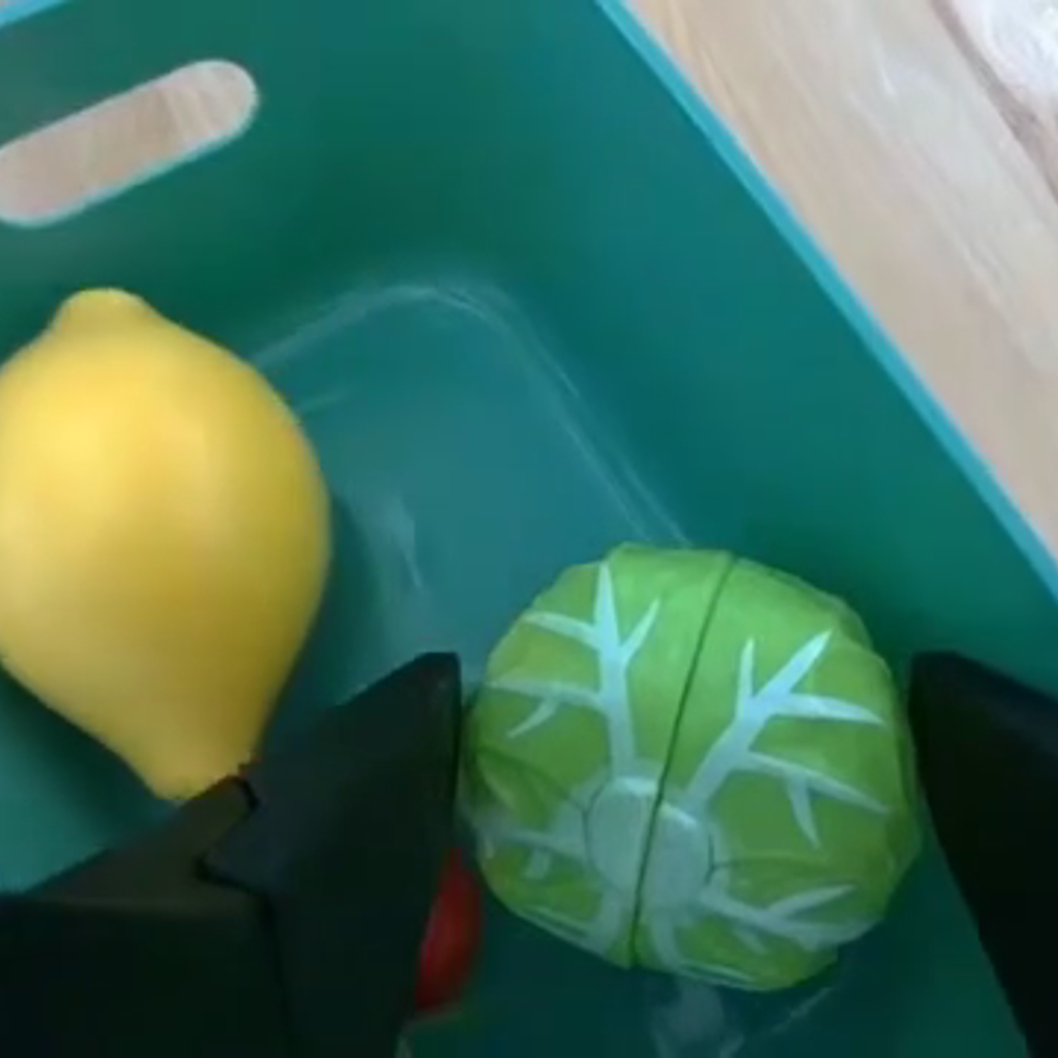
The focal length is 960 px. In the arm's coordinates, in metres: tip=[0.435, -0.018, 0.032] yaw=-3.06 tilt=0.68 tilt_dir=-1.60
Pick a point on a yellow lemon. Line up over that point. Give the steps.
Yellow lemon: pixel (133, 545)
Where the gripper would land: (698, 705)
Error right in the picture ≈ -0.061 m
Error up in the picture ≈ 0.014 m
Picture right, in the arm's axes = (cos(yaw), sin(yaw)) = (cos(-3.06), sin(-3.06)) = (-0.997, -0.082)
Picture up, in the arm's axes = (-sin(yaw), cos(yaw)) = (0.082, -0.997)
Move = error right · picture right + error up · picture up = -0.061 · (-0.997, -0.082) + 0.014 · (0.082, -0.997) = (0.062, -0.009) m
Goal = tip + move = (0.435, -0.018) + (0.062, -0.009) = (0.497, -0.027) m
Distance to move = √(0.062² + (-0.009)²) = 0.063 m
Already lined up (within 0.02 m)? 0.063 ≥ 0.02, so no
